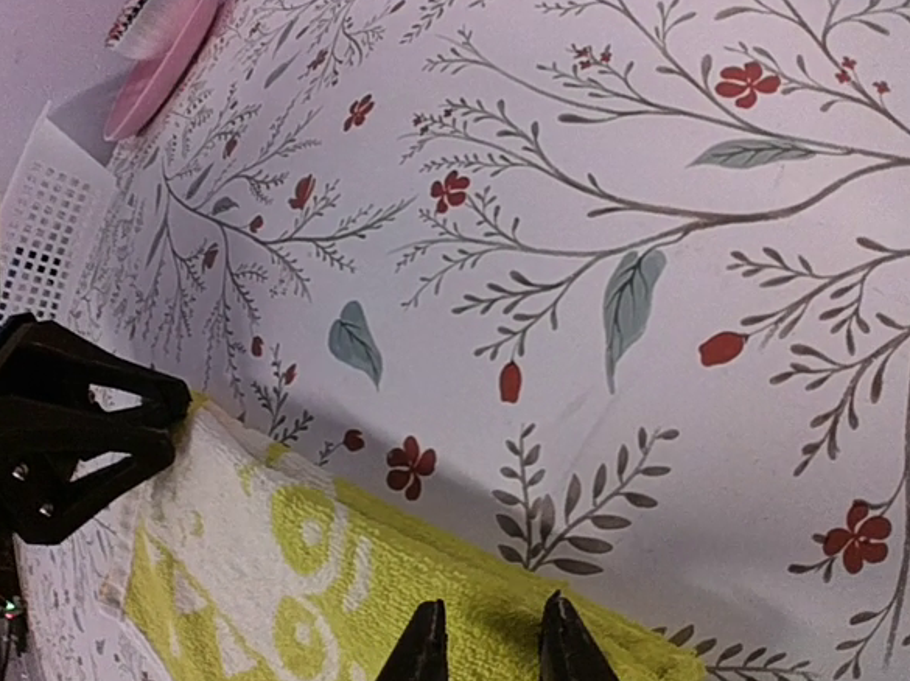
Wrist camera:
**Question:** How much approach distance remains between the fingertips and the towel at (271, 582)? A rough figure will do.
**Answer:** 33 millimeters

**Question:** Does the end effector need a leftward or rightward shift to align with the towel?
**Answer:** Left

